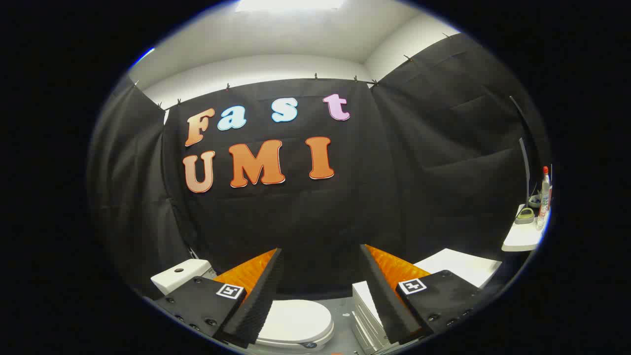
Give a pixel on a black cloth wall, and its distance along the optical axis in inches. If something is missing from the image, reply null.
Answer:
(315, 221), 42 inches
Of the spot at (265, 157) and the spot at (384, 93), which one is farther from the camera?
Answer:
I'd go with the spot at (384, 93).
